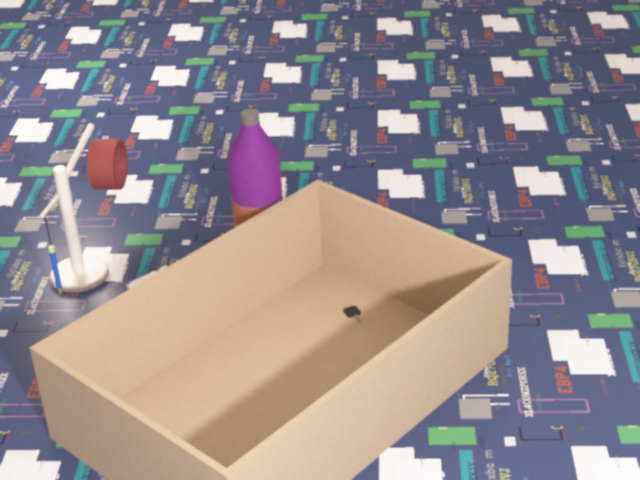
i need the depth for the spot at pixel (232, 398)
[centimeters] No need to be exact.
approximately 176 cm
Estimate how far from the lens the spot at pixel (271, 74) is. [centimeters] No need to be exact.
approximately 276 cm
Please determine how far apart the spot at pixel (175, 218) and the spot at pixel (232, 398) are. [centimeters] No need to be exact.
approximately 56 cm
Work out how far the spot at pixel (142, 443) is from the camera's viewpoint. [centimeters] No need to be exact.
approximately 150 cm
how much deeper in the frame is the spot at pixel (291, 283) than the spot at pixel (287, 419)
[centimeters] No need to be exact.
approximately 29 cm
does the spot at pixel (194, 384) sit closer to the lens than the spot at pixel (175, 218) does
yep
